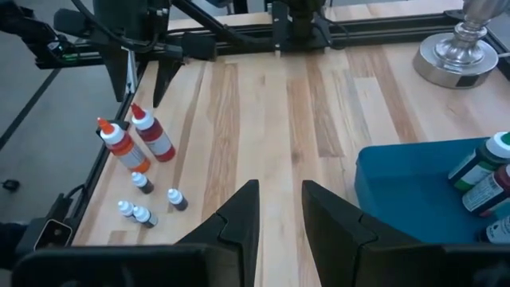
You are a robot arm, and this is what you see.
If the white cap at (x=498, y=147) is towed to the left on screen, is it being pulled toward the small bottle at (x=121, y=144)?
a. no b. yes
b
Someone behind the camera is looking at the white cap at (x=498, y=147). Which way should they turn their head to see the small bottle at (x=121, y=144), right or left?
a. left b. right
a
